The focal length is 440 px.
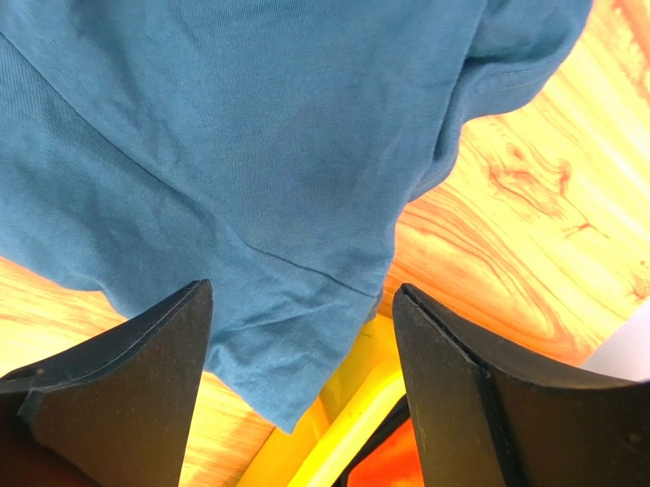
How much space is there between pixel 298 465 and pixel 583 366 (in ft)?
0.784

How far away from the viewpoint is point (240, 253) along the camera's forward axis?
0.187 metres

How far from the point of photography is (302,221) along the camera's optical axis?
18.6 cm

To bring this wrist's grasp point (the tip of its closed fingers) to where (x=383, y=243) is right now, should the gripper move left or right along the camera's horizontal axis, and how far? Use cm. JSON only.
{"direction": "right", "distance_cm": 3.4}

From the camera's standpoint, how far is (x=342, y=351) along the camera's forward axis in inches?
7.97

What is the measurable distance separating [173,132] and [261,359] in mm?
106

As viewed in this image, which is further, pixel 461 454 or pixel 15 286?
pixel 15 286

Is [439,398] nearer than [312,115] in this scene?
Yes

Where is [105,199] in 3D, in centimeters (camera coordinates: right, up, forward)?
(-8.7, 1.8, 16.7)

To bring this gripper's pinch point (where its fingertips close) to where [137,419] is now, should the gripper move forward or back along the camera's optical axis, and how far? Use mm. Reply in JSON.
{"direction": "back", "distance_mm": 65}

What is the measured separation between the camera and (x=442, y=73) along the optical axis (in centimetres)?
17.1

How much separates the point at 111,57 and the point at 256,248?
0.090 meters

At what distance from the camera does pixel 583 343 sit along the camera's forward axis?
31.2cm

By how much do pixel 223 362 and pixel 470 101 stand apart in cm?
15.8

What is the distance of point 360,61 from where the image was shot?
0.167 m

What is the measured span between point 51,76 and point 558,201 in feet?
0.797

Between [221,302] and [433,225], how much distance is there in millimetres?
111

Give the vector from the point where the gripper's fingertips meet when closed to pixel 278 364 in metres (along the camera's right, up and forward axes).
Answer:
(-0.013, -0.039, 0.051)

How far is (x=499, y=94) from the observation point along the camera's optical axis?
0.190 m

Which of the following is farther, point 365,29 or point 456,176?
point 456,176

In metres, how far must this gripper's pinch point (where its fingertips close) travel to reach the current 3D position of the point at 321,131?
0.068

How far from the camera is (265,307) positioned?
0.640 feet

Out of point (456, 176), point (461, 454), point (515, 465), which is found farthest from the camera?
point (456, 176)

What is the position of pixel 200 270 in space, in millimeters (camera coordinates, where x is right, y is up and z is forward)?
(-54, -12, 188)

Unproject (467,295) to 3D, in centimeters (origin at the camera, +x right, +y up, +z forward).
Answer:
(8.1, -3.0, 25.4)

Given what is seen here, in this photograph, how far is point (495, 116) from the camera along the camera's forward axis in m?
0.204

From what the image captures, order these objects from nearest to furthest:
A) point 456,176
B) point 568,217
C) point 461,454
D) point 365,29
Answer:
point 461,454 < point 365,29 < point 456,176 < point 568,217
